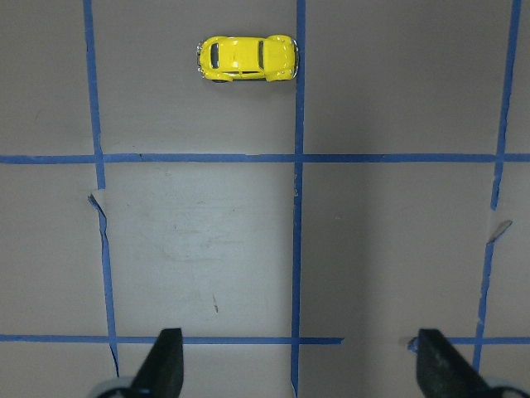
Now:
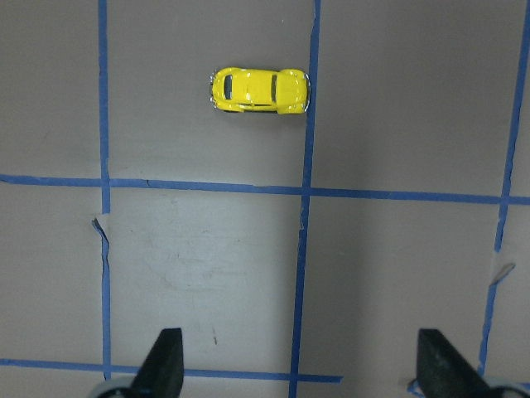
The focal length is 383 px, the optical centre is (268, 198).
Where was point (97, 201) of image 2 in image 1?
[92, 177]
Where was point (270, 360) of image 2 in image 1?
[271, 325]
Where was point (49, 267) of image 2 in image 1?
[50, 244]
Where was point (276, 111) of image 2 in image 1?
[264, 78]
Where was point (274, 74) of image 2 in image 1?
[261, 40]
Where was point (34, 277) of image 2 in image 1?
[36, 255]
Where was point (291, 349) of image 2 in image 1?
[291, 314]
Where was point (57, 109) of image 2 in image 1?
[47, 87]
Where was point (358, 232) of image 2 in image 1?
[353, 196]
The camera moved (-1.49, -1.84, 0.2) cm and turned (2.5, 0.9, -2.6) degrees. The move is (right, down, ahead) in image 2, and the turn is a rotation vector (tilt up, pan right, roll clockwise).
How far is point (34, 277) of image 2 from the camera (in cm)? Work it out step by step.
Match in image 1: (36, 255)
Lens distortion: small
With the camera's turn undone = (36, 255) rotated by (-2.5, -0.9, 2.6) degrees = (23, 262)
Disparity in y = 262 - 277 = -15 px
Pixels from centre = 262 - 198 = 64 px
Depth = (focal length × move down - pixels from centre × move ahead) / disparity = (383 × (-1.84) - 64 × 0.2) / (-15) = (-704.72 - 12.8) / (-15) = -717.52 / (-15) = 47.8 cm
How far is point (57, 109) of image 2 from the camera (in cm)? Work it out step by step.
Match in image 1: (47, 87)
Lens distortion: small
With the camera's turn undone = (47, 87) rotated by (-2.5, -0.9, 2.6) degrees = (47, 94)
Disparity in y = 94 - 109 = -15 px
Pixels from centre = 94 - 198 = -104 px
Depth = (focal length × move down - pixels from centre × move ahead) / disparity = (383 × (-1.84) - (-104) × 0.2) / (-15) = (-704.72 - (-20.8)) / (-15) = -683.92 / (-15) = 45.6 cm
